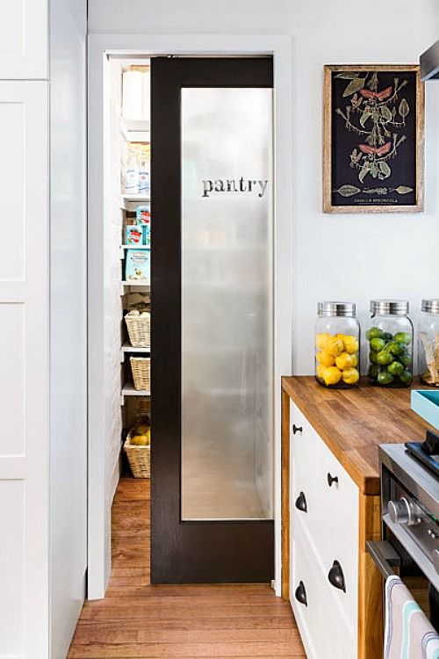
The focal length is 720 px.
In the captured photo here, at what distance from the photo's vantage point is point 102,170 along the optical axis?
2799 millimetres

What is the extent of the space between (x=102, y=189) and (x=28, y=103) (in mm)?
723

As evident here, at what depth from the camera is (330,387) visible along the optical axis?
2.52 m

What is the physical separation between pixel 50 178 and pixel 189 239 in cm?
85

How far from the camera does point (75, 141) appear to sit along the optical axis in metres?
2.55

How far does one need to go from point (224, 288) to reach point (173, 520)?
38.0 inches

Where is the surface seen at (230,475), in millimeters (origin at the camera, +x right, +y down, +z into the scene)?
(45, 599, 2959)

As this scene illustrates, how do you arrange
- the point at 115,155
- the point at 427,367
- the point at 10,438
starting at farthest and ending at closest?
the point at 115,155
the point at 427,367
the point at 10,438

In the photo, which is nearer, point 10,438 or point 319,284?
point 10,438

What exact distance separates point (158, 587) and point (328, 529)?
1.26 meters

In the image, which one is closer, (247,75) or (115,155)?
(247,75)

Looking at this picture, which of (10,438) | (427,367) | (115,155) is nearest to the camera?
(10,438)

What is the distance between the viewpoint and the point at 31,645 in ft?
7.04

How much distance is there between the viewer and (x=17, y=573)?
7.08 ft

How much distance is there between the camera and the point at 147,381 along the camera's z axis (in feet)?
14.5

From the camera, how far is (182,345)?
9.54ft

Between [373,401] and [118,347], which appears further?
[118,347]

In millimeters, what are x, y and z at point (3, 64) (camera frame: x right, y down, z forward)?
(-622, -761, 2076)

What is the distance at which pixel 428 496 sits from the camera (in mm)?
1197

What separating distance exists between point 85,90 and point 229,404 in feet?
4.43

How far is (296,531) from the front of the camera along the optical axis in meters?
2.58

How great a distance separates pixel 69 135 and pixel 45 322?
28.1 inches

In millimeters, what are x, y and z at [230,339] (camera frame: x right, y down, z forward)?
(44, 41, 2912)
